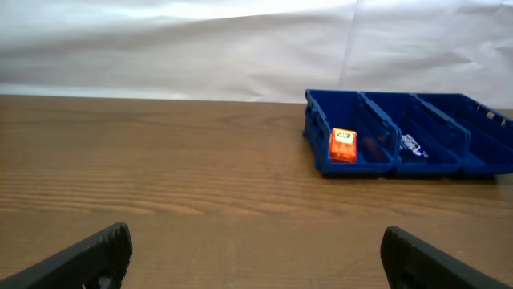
The lateral shift required before the jaws line up with the orange candy near column 342, row 137 is 12 cm right.
Moving straight along its axis, the tool tip reaches the level of the orange candy near column 342, row 137 after 30 cm.
